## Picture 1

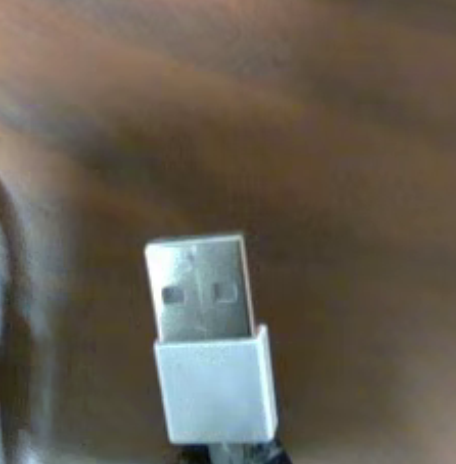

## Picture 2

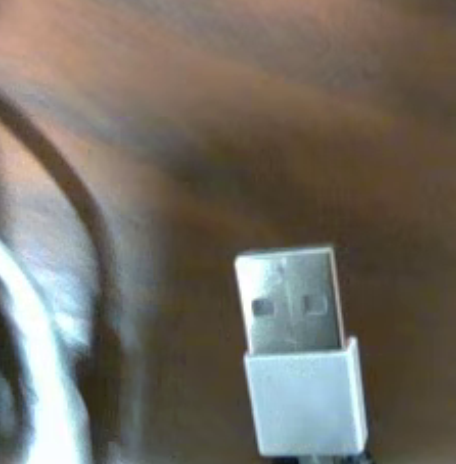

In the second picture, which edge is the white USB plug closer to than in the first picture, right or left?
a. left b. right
b
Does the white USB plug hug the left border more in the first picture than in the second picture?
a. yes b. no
a
